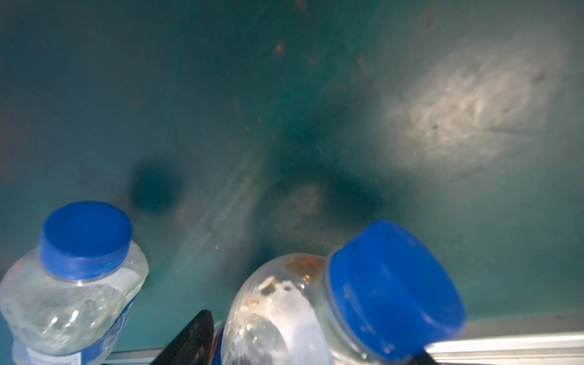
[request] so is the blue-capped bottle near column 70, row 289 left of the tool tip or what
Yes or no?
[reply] Yes.
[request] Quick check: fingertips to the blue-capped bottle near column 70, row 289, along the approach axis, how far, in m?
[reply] Approx. 0.005 meters.
